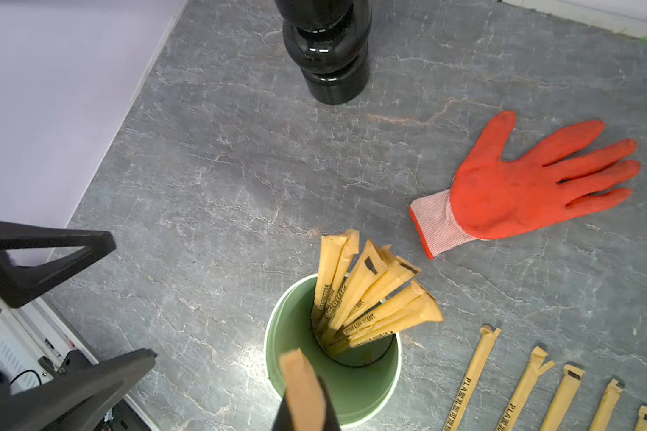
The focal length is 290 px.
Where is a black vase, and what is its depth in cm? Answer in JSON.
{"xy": [327, 14], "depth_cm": 27.2}
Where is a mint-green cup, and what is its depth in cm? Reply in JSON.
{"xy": [290, 324], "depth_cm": 26.2}
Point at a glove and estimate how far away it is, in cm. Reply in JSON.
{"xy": [505, 199], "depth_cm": 32.0}
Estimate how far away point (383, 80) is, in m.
0.391
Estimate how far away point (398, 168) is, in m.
0.369
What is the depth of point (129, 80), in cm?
51.2
